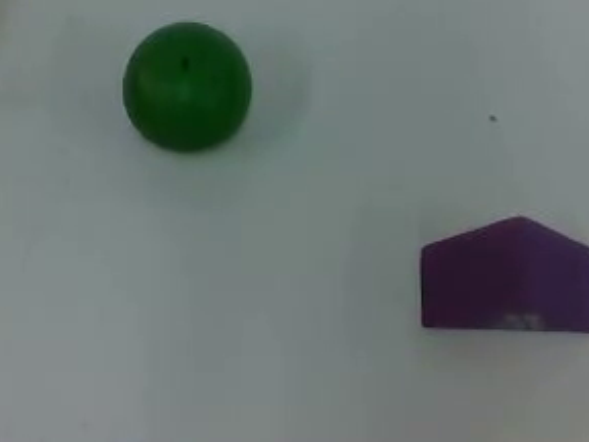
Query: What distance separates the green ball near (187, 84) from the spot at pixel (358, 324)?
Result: 9.9 centimeters.
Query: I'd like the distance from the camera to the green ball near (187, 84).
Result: 41.4 centimeters.
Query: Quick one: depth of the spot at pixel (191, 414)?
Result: 40.4 centimeters.
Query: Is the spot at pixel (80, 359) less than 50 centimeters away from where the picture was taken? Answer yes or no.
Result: Yes.
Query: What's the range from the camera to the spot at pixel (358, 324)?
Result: 41.8 centimeters.
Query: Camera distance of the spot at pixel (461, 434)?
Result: 40.4 centimeters.
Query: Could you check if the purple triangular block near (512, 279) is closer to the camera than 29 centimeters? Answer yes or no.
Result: No.
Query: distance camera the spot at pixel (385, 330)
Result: 41.8 centimeters.
